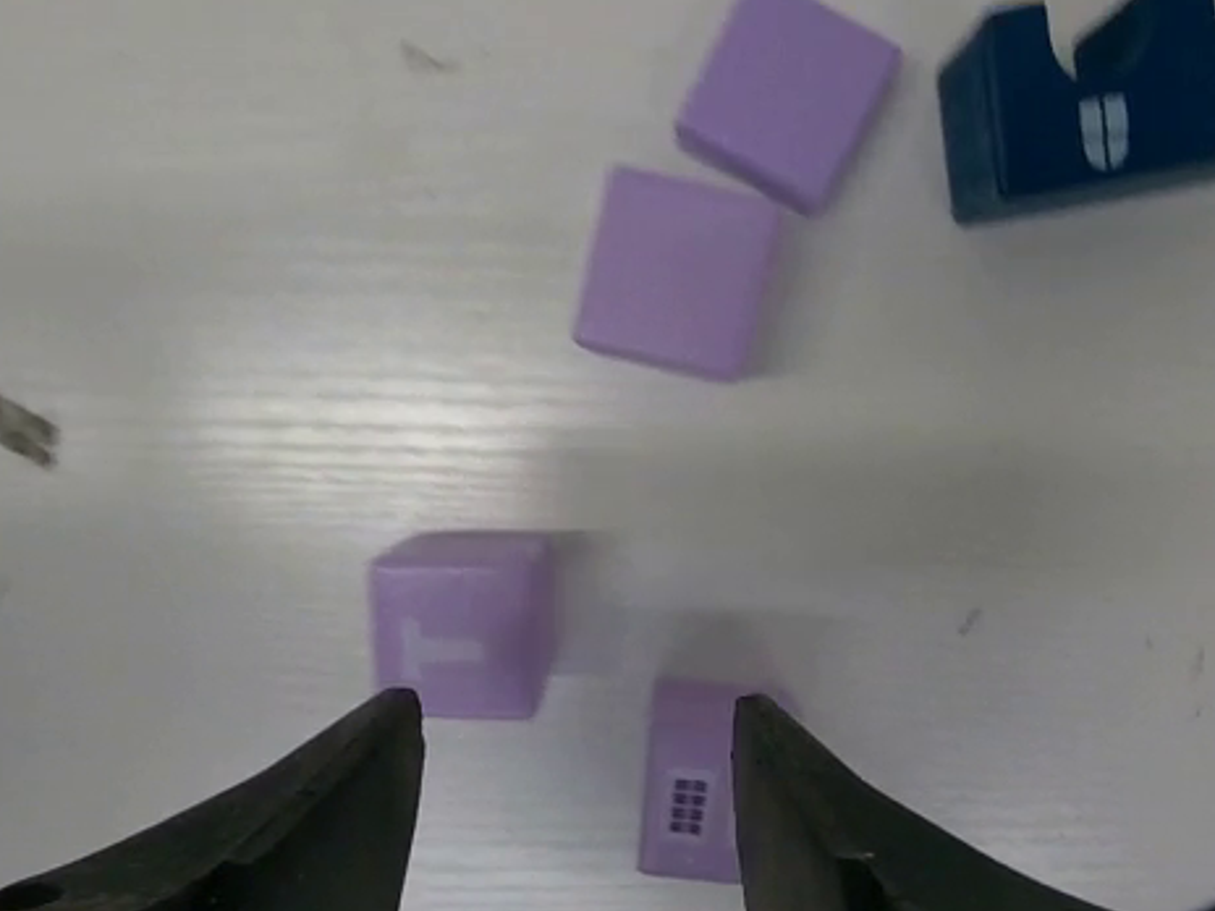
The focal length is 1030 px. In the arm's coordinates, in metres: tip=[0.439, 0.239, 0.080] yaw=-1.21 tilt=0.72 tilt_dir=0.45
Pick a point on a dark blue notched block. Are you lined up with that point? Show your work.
Dark blue notched block: pixel (1184, 92)
Spot straight below the gripper: (612, 630)
Gap right in the picture ≈ 0.093 m
Gap up in the picture ≈ 0.093 m
Picture right, in the arm's axes = (cos(yaw), sin(yaw)) = (cos(-1.21), sin(-1.21)) = (0.353, -0.936)
Picture up, in the arm's axes = (-sin(yaw), cos(yaw)) = (0.936, 0.353)
Move = gap right × picture right + gap up × picture up = 0.093 × (0.353, -0.936) + 0.093 × (0.936, 0.353) = (0.120, -0.054) m
New position = tip + move = (0.439, 0.239) + (0.120, -0.054) = (0.559, 0.185) m
Distance to move = √(0.120² + (-0.054)²) = 0.132 m
Lined up (within 0.02 m)? 0.132 ≥ 0.02, so no
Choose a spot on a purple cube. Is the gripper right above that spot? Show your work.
Purple cube: pixel (689, 723)
Spot straight below the gripper: (612, 630)
Gap right in the picture ≈ 0.016 m
Gap up in the picture ≈ -0.016 m
Picture right, in the arm's axes = (cos(yaw), sin(yaw)) = (cos(-1.21), sin(-1.21)) = (0.353, -0.936)
Picture up, in the arm's axes = (-sin(yaw), cos(yaw)) = (0.936, 0.353)
Move = gap right × picture right + gap up × picture up = 0.016 × (0.353, -0.936) + (-0.016) × (0.936, 0.353) = (-0.009, -0.021) m
New position = tip + move = (0.439, 0.239) + (-0.009, -0.021) = (0.430, 0.218) m
Distance to move = √((-0.009)² + (-0.021)²) = 0.023 m
Lined up (within 0.02 m)? 0.023 ≥ 0.02, so no
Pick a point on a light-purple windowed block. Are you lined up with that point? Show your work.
Light-purple windowed block: pixel (789, 92)
Spot straight below the gripper: (612, 630)
Gap right in the picture ≈ 0.033 m
Gap up in the picture ≈ 0.099 m
Picture right, in the arm's axes = (cos(yaw), sin(yaw)) = (cos(-1.21), sin(-1.21)) = (0.353, -0.936)
Picture up, in the arm's axes = (-sin(yaw), cos(yaw)) = (0.936, 0.353)
Move = gap right × picture right + gap up × picture up = 0.033 × (0.353, -0.936) + 0.099 × (0.936, 0.353) = (0.104, 0.004) m
New position = tip + move = (0.439, 0.239) + (0.104, 0.004) = (0.543, 0.243) m
Distance to move = √(0.104² + 0.004²) = 0.104 m
Lined up (within 0.02 m)? 0.104 ≥ 0.02, so no
